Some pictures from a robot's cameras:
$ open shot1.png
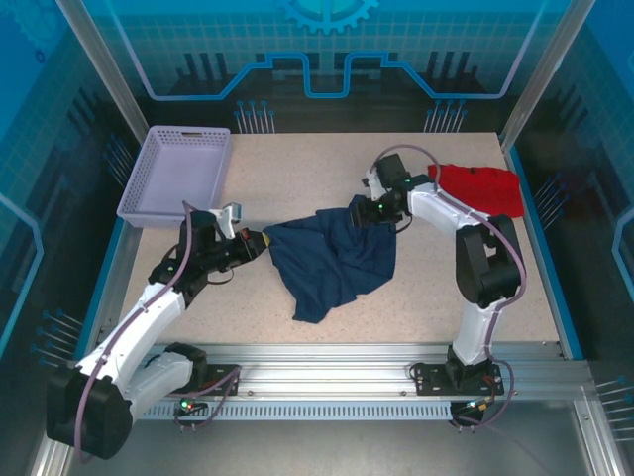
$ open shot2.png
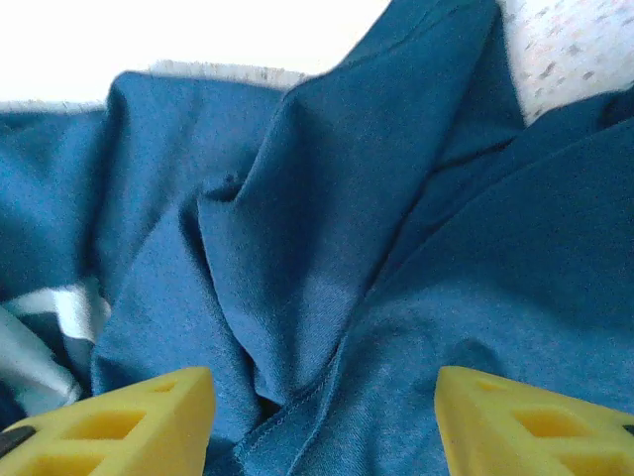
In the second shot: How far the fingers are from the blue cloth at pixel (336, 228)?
Approximately 4.7 cm.

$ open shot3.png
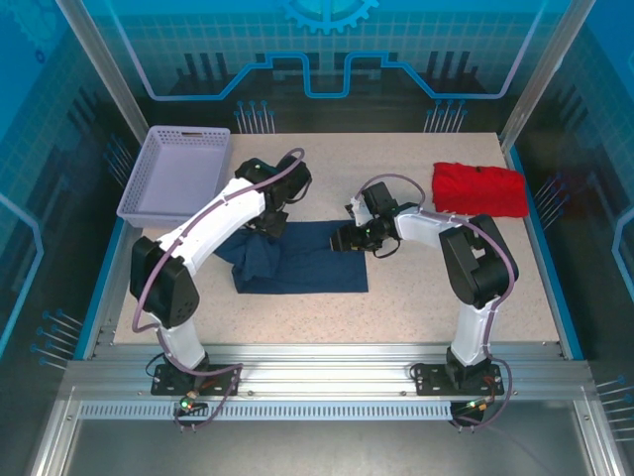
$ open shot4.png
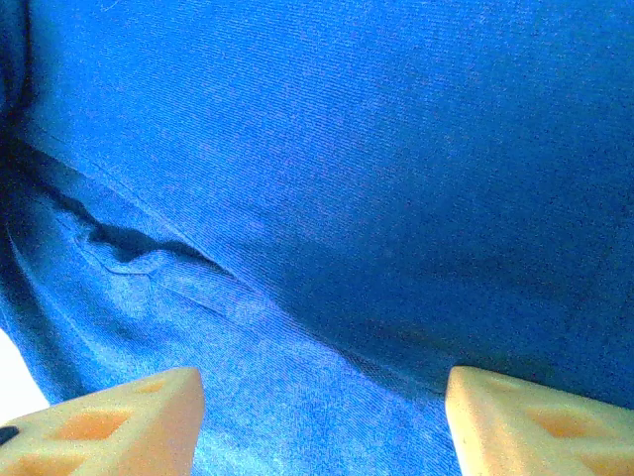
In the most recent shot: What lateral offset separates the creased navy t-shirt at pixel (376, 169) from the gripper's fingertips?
Right by 1.3 cm.

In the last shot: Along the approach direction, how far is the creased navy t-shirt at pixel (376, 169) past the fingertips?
Approximately 2.6 cm.

